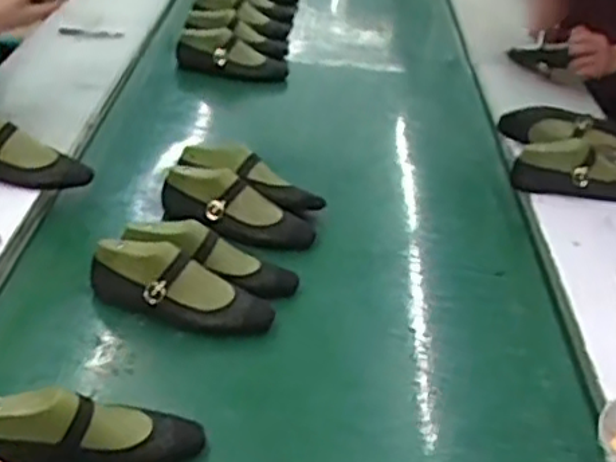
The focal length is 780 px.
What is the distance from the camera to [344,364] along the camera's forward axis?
1.075 m

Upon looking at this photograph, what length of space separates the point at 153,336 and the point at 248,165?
37.8cm

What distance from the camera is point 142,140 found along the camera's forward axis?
1599mm

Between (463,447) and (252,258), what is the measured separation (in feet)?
1.417

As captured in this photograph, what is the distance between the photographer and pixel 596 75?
1.662 metres

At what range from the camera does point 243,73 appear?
1.894 meters

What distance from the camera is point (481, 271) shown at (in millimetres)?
1245

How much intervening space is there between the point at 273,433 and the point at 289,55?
1339 mm

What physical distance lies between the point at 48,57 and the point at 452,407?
115.6 centimetres

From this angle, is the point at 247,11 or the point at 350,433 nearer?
the point at 350,433

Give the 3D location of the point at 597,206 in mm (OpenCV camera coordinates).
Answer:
(489, -42, 1324)

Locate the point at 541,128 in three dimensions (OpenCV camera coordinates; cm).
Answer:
(41.3, -18.2, 139.0)

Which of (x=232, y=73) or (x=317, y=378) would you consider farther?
(x=232, y=73)

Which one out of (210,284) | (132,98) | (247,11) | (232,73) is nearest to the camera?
(210,284)

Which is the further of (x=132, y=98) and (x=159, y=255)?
(x=132, y=98)

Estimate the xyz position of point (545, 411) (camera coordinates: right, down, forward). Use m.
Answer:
(0.312, 0.237, 1.032)

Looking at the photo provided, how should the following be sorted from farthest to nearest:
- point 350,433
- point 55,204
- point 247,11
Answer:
point 247,11, point 55,204, point 350,433

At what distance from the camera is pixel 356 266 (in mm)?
1271

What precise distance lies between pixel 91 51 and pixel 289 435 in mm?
1079

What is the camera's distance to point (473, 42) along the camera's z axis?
222.4 cm

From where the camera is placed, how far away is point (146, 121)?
1674 mm

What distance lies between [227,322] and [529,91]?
1.040 meters

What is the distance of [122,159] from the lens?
1.535 m
